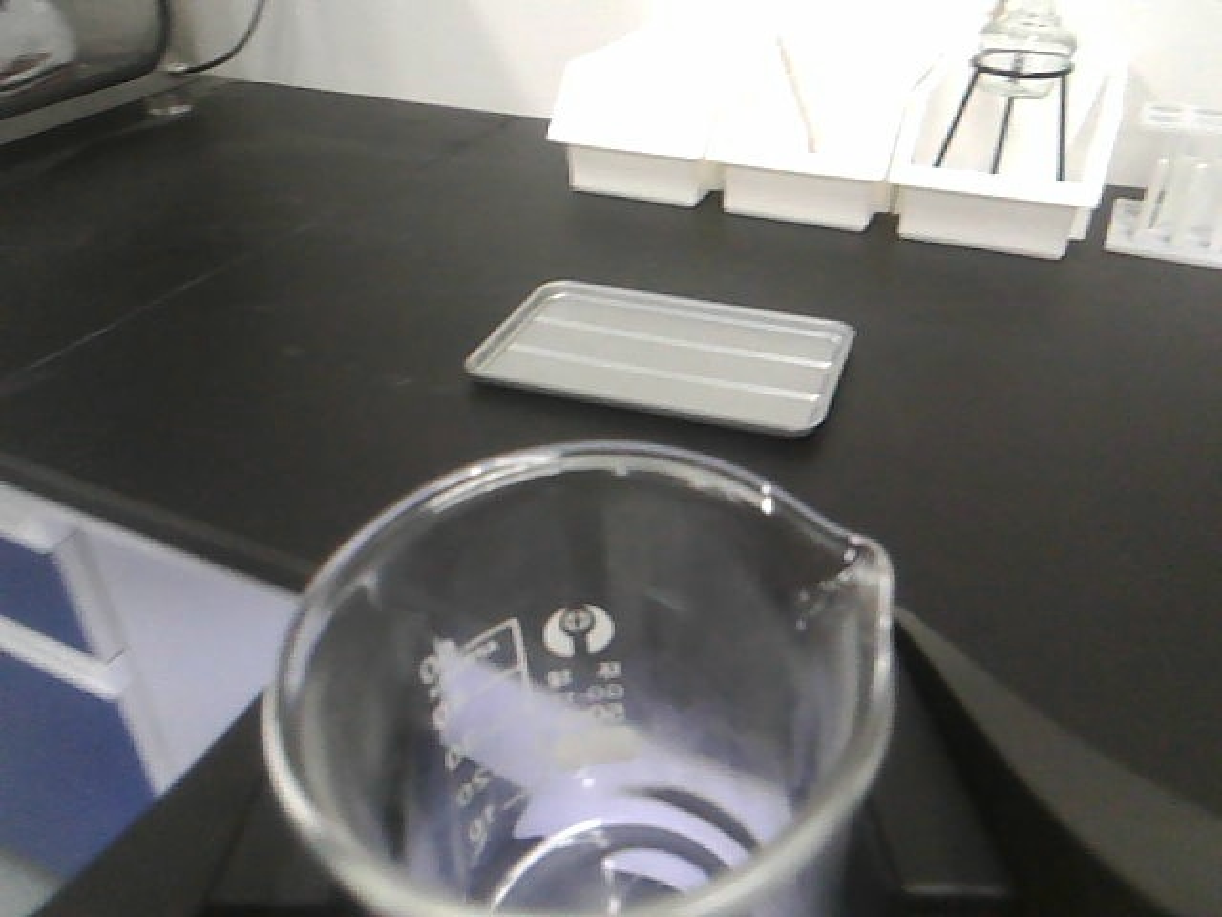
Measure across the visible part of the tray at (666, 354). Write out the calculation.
True size ≈ 23.3 cm
Endpoints: (498, 328), (836, 382)
Size in the image = √((836 − 498)² + (382 − 328)²) = 342 px
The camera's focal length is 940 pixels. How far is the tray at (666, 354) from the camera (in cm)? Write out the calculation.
Distance from the camera = focal length × true size ÷ size in the image = 940 × 23.3 ÷ 342 = 64.0 cm
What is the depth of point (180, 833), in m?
0.079
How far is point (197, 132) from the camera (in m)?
1.119
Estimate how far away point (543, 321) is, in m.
0.681
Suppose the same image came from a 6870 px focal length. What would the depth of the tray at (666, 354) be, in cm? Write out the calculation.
Distance from the camera = focal length × true size ÷ size in the image = 6870 × 23.3 ÷ 342 = 468.0 cm
